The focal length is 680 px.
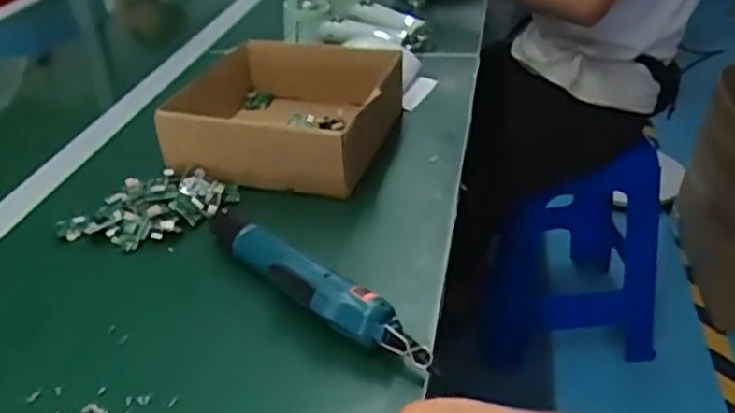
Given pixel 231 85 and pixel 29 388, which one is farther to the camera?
pixel 231 85

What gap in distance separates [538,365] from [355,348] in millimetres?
1163

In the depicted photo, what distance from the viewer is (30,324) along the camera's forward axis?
50.0cm

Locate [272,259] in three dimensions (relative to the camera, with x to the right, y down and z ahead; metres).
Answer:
(-0.072, 0.040, 0.513)

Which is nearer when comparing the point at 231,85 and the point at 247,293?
the point at 247,293

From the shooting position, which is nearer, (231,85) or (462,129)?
(462,129)

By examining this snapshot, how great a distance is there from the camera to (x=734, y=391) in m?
1.433

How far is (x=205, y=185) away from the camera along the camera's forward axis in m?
0.622

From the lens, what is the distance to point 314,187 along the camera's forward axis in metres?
0.623

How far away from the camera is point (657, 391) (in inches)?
60.48

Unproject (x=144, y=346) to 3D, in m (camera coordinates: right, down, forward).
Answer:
(-0.155, 0.097, 0.473)

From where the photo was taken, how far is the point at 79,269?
557 millimetres

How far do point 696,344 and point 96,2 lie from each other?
151.2 cm

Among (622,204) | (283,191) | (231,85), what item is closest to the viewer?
(283,191)

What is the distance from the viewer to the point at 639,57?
1143 millimetres

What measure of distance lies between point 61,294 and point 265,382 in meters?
0.196

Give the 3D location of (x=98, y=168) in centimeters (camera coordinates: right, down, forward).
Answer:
(-25.4, -3.6, 64.2)

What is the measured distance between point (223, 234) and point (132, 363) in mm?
143

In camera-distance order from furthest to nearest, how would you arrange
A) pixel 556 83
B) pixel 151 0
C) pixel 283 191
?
pixel 151 0 → pixel 556 83 → pixel 283 191

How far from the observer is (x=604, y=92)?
1160mm

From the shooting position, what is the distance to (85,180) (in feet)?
2.084

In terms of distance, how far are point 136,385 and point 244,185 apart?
0.819ft

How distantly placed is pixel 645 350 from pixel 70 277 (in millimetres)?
1295
